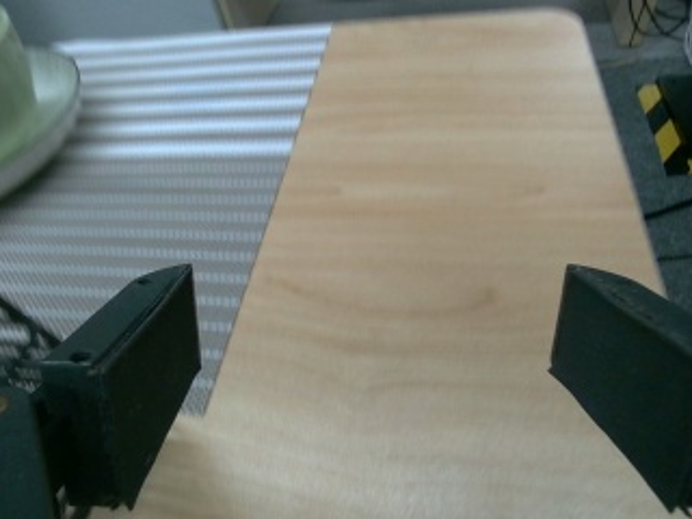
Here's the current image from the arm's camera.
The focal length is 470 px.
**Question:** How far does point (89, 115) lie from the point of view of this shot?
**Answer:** ~0.325 m

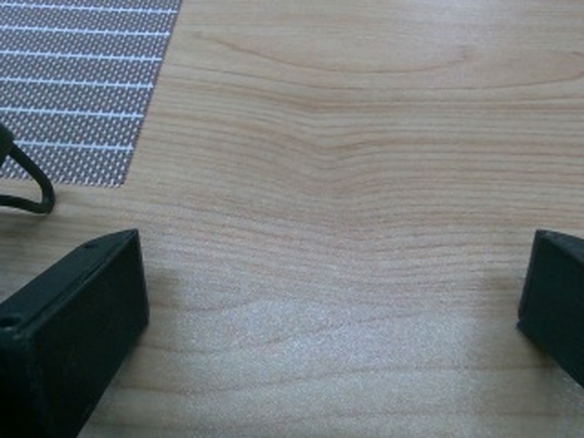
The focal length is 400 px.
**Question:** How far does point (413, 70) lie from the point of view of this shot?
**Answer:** ~0.134 m

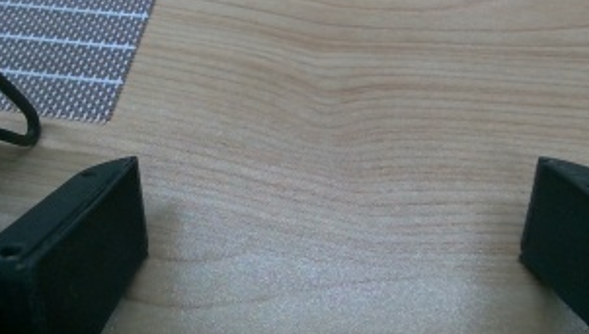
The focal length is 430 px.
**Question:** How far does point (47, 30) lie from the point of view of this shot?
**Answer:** ~0.128 m

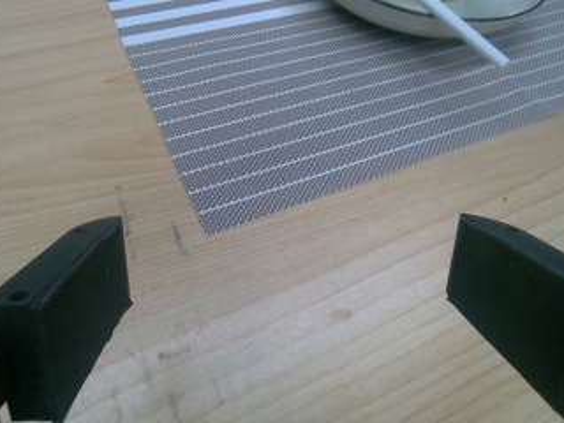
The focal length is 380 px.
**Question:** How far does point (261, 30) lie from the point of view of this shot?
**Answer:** ~0.268 m

